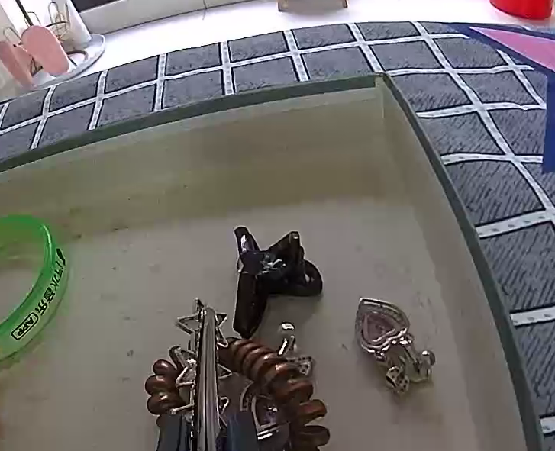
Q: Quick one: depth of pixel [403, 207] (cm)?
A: 18.7 cm
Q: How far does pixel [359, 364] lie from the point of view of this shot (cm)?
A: 14.6 cm
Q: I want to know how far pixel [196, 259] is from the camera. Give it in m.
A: 0.183 m
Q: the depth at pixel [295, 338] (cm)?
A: 15.4 cm
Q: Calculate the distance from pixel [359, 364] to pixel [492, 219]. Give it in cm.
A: 8.5 cm
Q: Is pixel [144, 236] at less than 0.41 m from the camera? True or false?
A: true
